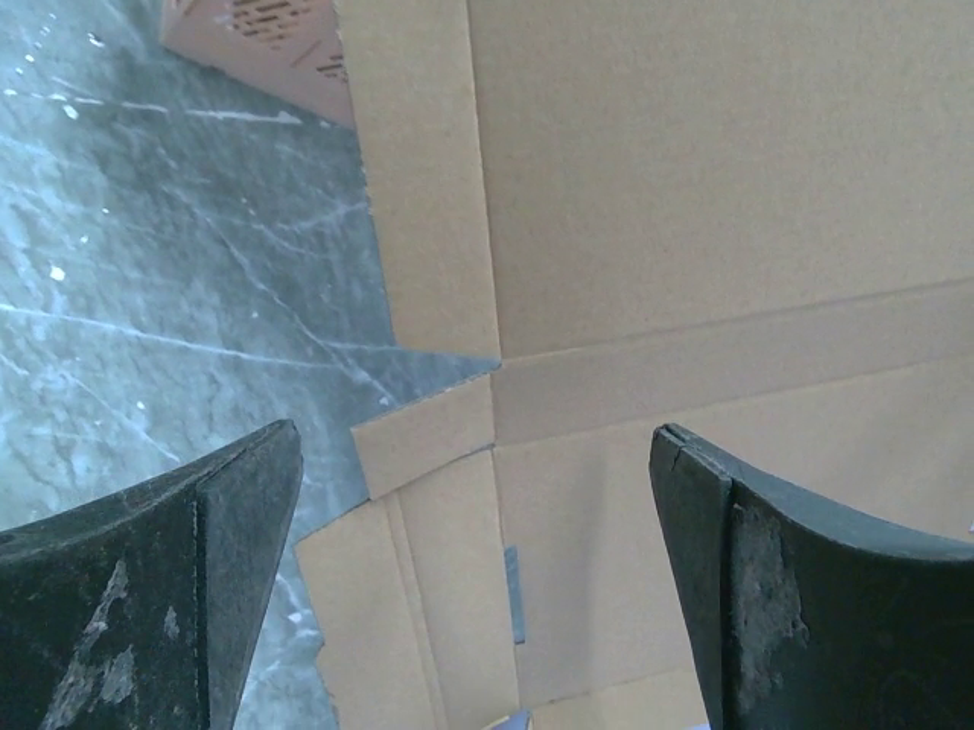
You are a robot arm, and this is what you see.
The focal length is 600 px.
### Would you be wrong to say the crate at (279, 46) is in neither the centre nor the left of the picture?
yes

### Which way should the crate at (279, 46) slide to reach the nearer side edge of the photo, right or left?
left

